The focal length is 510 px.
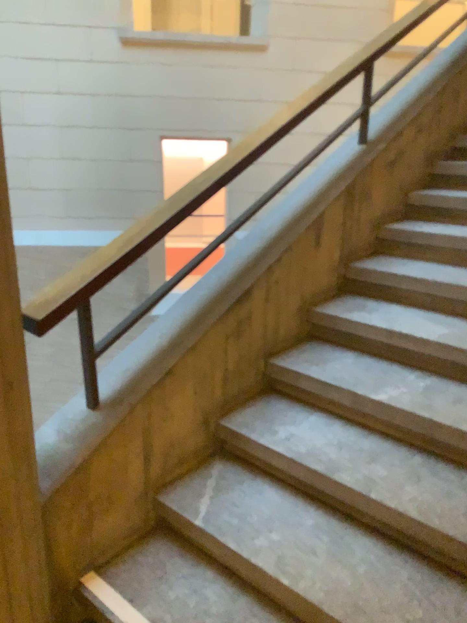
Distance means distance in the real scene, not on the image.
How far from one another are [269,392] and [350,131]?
4.61 feet

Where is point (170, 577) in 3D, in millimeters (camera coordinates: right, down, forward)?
(-198, 867, 1620)

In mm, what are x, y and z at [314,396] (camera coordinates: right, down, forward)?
(327, 370, 2043)

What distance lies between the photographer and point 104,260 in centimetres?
157

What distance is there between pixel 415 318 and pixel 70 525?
156 cm

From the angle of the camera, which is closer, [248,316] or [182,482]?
[182,482]

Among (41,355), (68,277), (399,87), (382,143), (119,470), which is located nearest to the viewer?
(68,277)

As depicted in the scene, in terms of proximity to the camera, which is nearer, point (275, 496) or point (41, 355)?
point (275, 496)

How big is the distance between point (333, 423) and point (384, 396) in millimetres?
235

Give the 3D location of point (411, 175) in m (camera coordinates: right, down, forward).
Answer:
(1.04, -0.75, 2.95)

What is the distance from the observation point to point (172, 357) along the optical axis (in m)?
1.76

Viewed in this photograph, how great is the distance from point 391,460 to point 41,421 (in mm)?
1183

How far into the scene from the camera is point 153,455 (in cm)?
176

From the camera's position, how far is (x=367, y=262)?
2.58m

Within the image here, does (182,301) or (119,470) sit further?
(182,301)

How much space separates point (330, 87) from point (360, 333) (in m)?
1.09

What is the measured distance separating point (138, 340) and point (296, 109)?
1.14 meters

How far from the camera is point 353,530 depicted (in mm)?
1631

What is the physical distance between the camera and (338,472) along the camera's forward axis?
1.69 metres

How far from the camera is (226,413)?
202 cm

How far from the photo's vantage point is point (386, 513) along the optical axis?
1542 millimetres

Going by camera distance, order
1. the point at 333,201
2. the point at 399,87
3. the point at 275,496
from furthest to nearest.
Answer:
the point at 399,87 > the point at 333,201 > the point at 275,496

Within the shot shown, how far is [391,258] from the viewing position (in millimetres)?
2615
